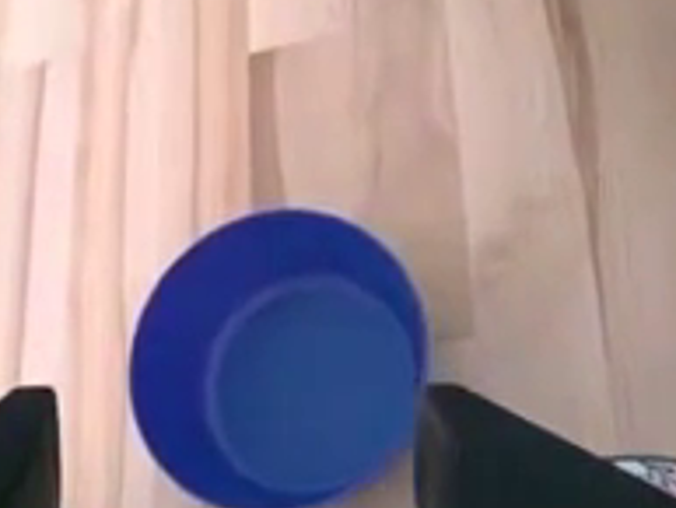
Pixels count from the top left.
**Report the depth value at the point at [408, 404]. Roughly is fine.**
0.45m

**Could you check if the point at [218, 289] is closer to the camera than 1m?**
yes

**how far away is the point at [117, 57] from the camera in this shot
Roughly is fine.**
0.56m

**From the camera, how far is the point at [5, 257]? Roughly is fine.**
0.54m

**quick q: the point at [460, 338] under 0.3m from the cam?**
no

